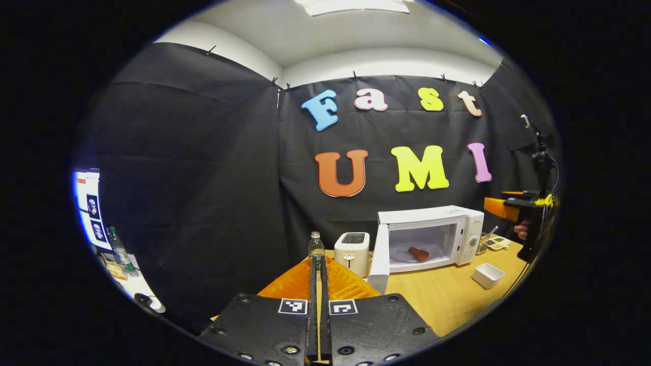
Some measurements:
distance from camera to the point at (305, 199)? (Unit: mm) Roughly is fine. 952 mm
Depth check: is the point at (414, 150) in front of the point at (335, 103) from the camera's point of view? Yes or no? Yes
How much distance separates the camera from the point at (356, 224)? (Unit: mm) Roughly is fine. 875 mm
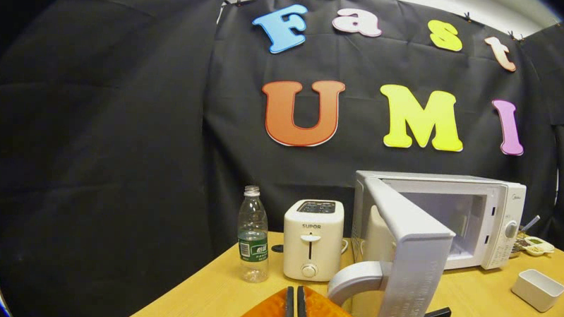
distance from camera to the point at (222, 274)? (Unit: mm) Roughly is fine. 411 mm
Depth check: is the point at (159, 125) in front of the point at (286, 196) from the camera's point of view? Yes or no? Yes
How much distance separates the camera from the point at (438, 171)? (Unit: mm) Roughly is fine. 704 mm
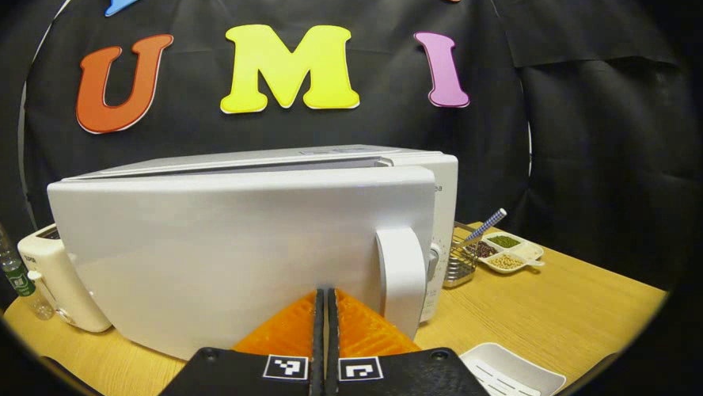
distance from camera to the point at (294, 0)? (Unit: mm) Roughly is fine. 491 mm
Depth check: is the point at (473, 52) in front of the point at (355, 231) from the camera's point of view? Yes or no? No
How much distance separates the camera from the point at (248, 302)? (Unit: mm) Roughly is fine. 129 mm
